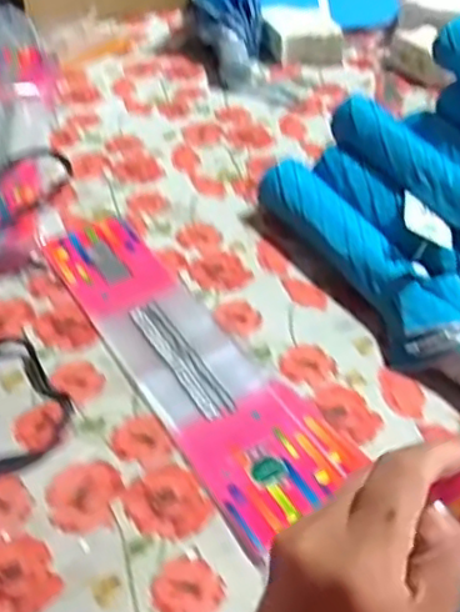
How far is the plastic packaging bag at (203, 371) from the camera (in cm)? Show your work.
Edge pixels: (48, 242), (315, 509)
Physical size ≈ 27.9 cm
Size in pixels = sqrt((315 - 48)^2 + (509 - 242)^2) = 378 px
Focal length ≈ 710 px
Distance from the camera = focal length * physical size / size in pixels = 710 * 27.9 / 378 = 52.4 cm
